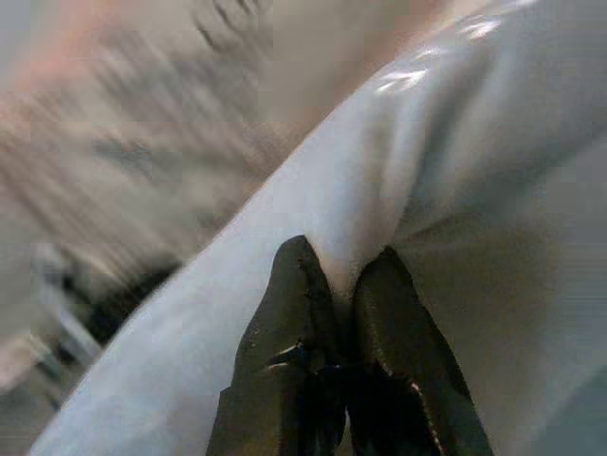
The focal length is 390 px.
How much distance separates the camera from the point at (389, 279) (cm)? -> approx. 7.6 cm
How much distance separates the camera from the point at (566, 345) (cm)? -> approx. 8.8 cm
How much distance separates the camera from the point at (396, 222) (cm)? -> approx. 7.9 cm
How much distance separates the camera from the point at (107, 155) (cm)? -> approx. 65.9 cm
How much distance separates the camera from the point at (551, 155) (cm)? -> approx. 8.7 cm
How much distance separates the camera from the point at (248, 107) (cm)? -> approx. 67.4 cm
